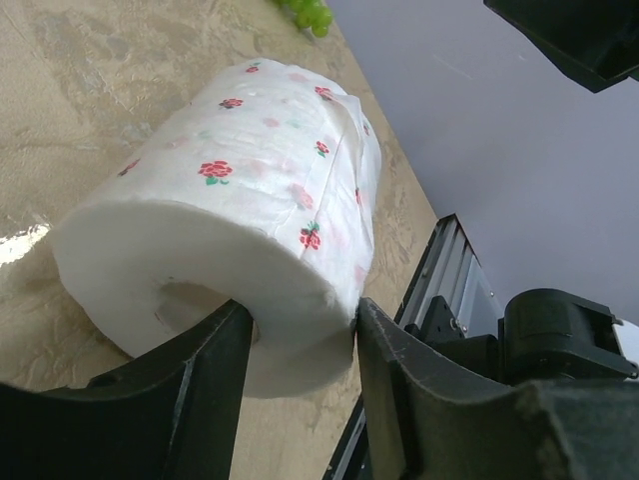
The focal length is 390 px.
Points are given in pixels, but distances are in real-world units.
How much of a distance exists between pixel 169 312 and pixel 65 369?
0.054 metres

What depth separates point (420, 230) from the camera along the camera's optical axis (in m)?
0.492

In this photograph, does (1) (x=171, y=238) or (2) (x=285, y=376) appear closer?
(1) (x=171, y=238)

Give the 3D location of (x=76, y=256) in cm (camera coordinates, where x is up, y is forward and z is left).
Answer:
(-0.4, 12.4, 8.0)

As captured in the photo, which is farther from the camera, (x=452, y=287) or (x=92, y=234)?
(x=452, y=287)

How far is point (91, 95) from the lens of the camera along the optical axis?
197 mm

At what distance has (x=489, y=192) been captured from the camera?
562mm

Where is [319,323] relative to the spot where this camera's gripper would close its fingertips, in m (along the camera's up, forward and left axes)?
(-0.001, -0.024, -0.006)

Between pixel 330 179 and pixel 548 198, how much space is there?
1.637ft

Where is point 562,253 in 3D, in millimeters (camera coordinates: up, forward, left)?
(-15, 561, -344)

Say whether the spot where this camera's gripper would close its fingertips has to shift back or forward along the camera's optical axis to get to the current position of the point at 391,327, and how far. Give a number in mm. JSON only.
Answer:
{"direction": "back", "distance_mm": 38}

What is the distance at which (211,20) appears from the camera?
0.962ft

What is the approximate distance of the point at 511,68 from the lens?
0.480m

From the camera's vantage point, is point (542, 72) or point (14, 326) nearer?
point (14, 326)

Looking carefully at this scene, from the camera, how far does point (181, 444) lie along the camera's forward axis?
7.2cm

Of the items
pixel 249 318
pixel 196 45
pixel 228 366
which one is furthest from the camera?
pixel 196 45

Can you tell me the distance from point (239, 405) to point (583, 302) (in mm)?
293

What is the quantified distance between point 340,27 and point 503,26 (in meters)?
0.206

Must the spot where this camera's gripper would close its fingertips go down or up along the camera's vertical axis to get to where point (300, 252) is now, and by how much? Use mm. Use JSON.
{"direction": "up", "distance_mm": 22}

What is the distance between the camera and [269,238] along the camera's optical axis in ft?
0.346

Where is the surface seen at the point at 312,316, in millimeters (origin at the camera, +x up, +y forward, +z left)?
(-23, 122, 4)

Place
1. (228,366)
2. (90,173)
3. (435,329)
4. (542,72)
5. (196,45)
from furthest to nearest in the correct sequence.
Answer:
(542,72) → (435,329) → (196,45) → (90,173) → (228,366)

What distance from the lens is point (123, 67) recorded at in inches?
8.56

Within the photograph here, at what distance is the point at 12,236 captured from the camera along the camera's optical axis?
152mm

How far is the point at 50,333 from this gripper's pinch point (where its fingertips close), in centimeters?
10.1

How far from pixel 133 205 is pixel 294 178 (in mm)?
48

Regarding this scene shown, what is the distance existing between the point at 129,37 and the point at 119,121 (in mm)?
62
